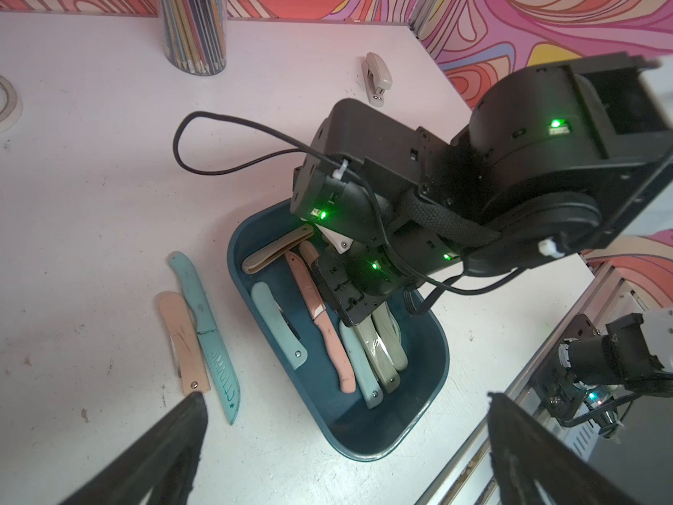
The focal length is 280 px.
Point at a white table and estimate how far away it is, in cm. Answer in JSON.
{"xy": [69, 197], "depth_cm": 28.8}
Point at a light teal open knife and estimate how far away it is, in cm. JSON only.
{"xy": [204, 323], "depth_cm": 27.7}
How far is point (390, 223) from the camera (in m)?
0.17
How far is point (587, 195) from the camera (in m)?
0.12
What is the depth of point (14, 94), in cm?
30.2
